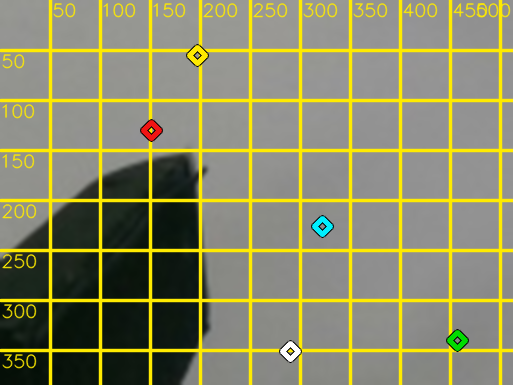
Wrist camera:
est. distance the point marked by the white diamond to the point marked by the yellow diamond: 12.5 centimeters.
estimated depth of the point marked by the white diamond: 20.8 centimeters.
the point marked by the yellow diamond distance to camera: 28.8 centimeters.
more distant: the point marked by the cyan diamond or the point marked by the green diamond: The point marked by the cyan diamond.
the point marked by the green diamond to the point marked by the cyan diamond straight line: 5.4 centimeters.
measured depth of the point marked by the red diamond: 26.9 centimeters.
